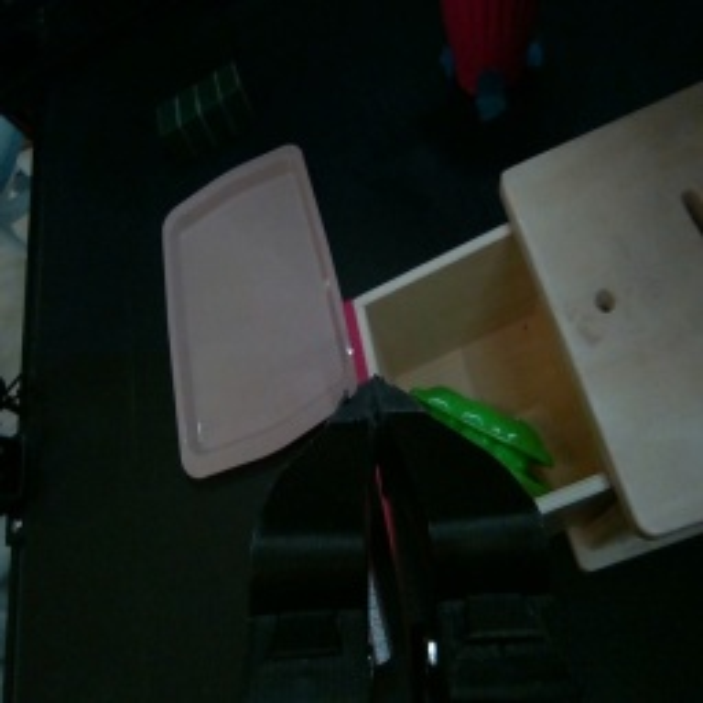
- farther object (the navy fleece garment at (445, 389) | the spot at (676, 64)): can't see any navy fleece garment
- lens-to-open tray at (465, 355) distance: 327 millimetres
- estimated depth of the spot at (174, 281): 441 millimetres
